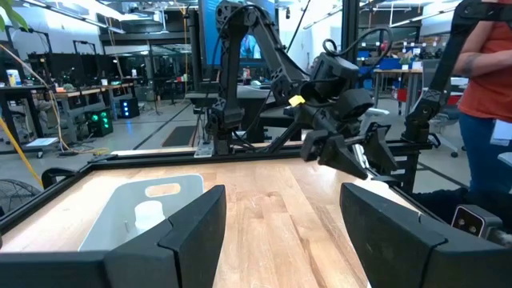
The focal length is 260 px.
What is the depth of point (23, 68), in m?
3.405
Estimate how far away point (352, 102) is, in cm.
41.3
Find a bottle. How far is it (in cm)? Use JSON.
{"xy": [150, 216], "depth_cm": 34.3}
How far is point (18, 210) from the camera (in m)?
0.468
